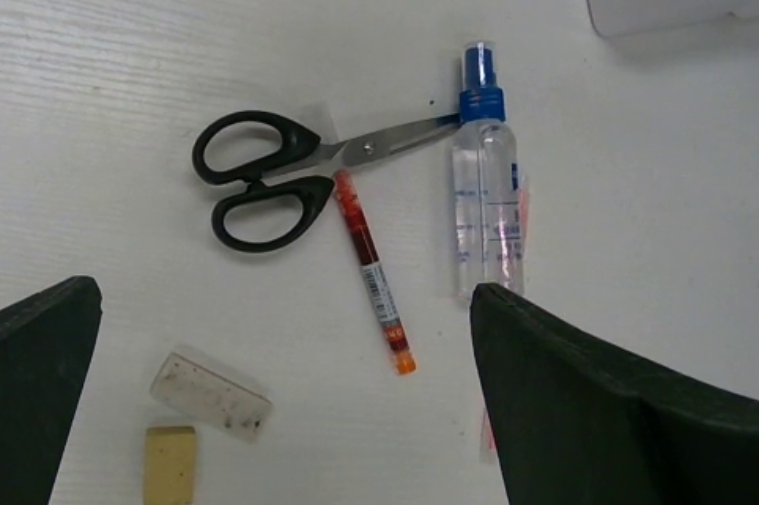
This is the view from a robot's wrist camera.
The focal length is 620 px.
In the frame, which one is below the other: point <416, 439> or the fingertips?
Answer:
point <416, 439>
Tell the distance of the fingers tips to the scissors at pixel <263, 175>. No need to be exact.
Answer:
approx 5in
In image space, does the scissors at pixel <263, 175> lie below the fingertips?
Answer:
no
